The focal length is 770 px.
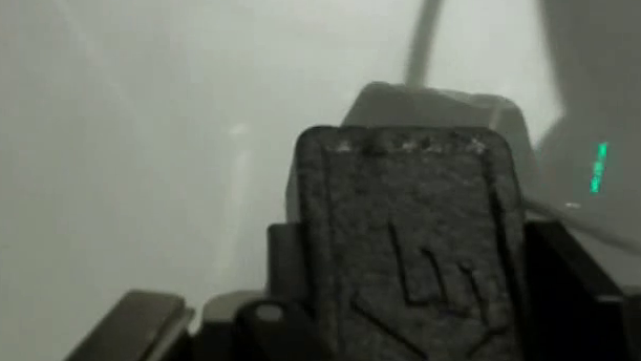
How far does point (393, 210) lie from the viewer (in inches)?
6.21

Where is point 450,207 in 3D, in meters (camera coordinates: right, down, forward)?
(0.027, 0.006, 0.160)

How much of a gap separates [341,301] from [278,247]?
16 millimetres

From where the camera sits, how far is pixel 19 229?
0.392m

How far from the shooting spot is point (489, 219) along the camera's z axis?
0.159 meters

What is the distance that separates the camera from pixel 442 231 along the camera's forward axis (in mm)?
156

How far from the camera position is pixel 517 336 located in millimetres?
145

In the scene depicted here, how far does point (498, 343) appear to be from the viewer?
0.469ft

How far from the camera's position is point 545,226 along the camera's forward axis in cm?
16.3

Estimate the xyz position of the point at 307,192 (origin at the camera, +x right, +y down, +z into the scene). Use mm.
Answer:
(-3, 2, 158)

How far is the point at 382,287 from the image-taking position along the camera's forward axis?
14.7 centimetres

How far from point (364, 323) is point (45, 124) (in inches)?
12.35

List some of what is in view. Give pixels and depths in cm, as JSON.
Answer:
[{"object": "dark felt-like block", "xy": [414, 181], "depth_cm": 16.3}]
